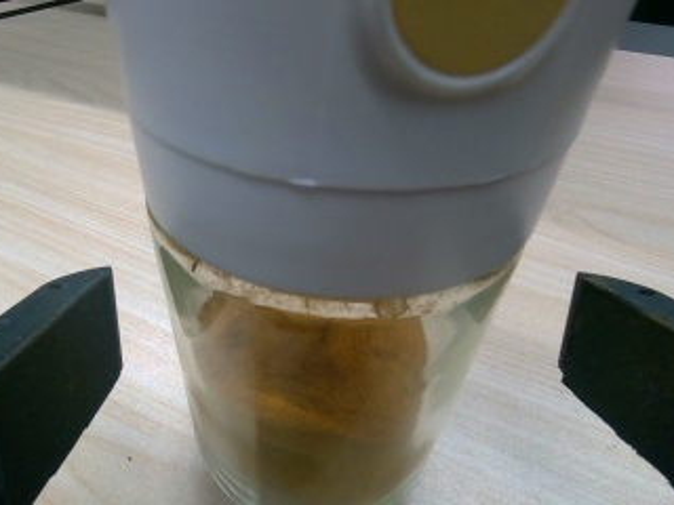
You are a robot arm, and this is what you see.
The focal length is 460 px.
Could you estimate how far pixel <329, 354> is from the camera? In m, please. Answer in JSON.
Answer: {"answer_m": 0.076}
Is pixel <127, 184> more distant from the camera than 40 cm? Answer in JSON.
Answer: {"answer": false}
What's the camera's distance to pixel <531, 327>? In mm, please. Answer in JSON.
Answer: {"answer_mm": 196}
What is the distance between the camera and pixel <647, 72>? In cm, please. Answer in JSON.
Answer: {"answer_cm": 47.3}
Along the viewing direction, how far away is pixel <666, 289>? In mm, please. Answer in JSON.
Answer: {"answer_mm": 222}
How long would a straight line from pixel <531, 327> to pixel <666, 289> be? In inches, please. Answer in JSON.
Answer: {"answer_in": 3.0}
